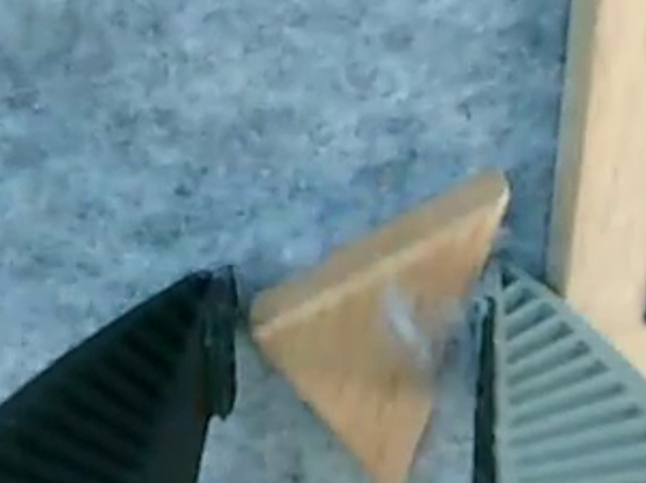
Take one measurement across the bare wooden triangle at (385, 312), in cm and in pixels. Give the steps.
Physical span: about 2.1 cm
Edge pixels: (289, 276), (449, 336)
Span in pixels = sqrt((449 - 289)^2 + (336 - 276)^2) = 171 px
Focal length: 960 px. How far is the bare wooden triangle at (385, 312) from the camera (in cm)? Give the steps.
Distance from the camera = focal length * physical span / span in pixels = 960 * 2.1 / 171 = 11.8 cm
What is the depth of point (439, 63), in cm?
10.6
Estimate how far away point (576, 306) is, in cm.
11.3
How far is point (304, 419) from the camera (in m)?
0.13
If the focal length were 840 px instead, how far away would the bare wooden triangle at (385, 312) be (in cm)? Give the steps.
Distance from the camera = focal length * physical span / span in pixels = 840 * 2.1 / 171 = 10.3 cm
